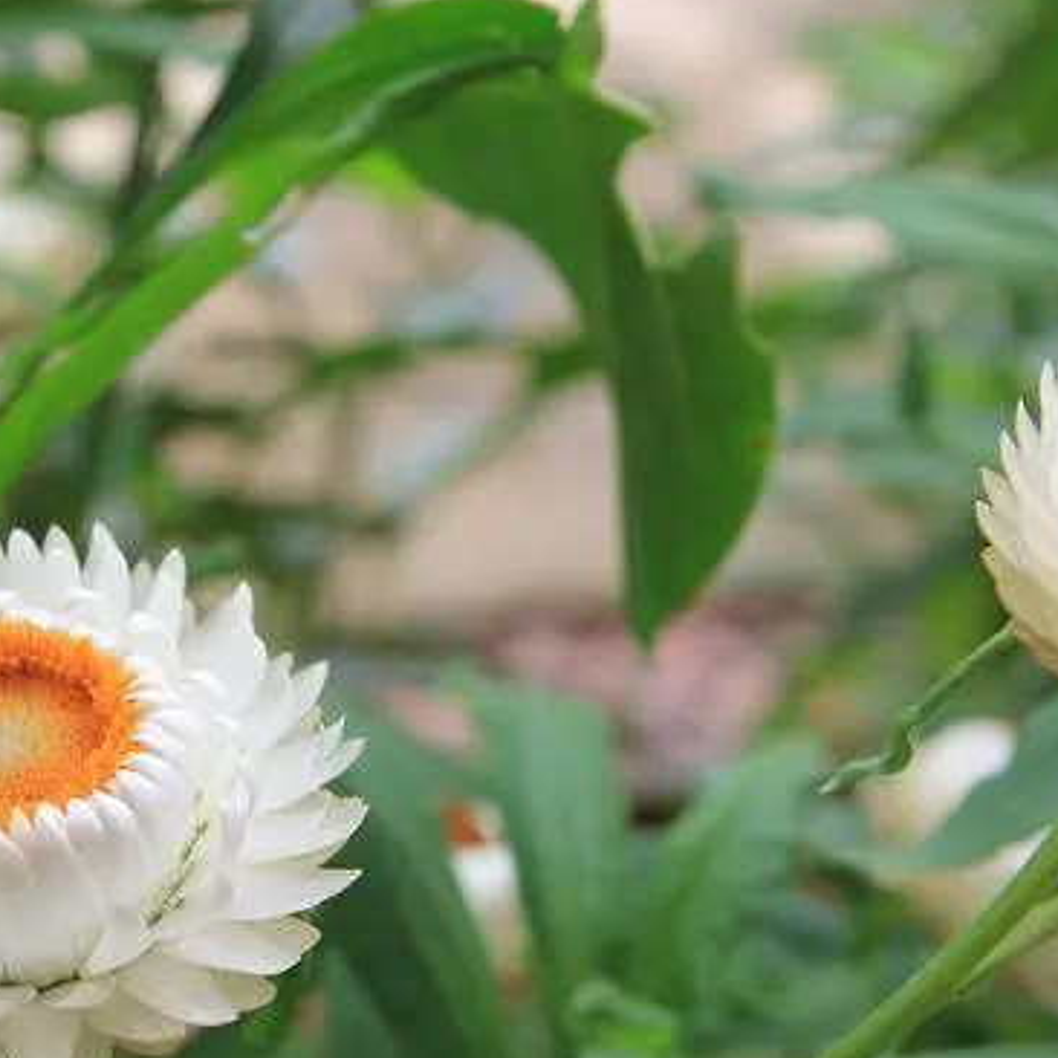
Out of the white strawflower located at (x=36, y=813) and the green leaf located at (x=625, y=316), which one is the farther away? green leaf
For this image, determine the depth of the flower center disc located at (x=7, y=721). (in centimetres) 24.4
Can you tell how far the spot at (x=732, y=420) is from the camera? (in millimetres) 307
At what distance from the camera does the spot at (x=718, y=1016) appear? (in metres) 0.335
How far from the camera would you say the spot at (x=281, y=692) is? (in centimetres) 24.7
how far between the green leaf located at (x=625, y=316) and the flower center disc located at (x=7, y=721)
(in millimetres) 93
